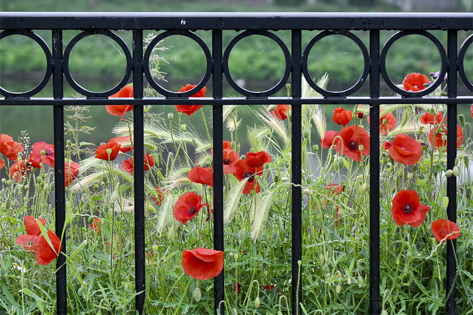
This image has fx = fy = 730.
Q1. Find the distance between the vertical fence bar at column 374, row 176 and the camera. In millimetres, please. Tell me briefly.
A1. About 1238 millimetres.

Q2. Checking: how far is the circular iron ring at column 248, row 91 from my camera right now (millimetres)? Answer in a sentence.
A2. Its depth is about 1178 millimetres.

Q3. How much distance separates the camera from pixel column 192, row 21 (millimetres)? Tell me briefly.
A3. 1177 millimetres, roughly.

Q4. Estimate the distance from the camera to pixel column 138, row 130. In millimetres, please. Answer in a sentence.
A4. Pixel column 138, row 130 sits about 1206 millimetres away.

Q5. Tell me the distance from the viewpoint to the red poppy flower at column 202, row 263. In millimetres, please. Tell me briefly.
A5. Depth: 1169 millimetres.

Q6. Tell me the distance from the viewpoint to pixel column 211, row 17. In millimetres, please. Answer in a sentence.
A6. That's 1177 millimetres.

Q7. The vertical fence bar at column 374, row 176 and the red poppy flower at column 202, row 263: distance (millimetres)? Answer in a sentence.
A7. The distance is about 327 millimetres.

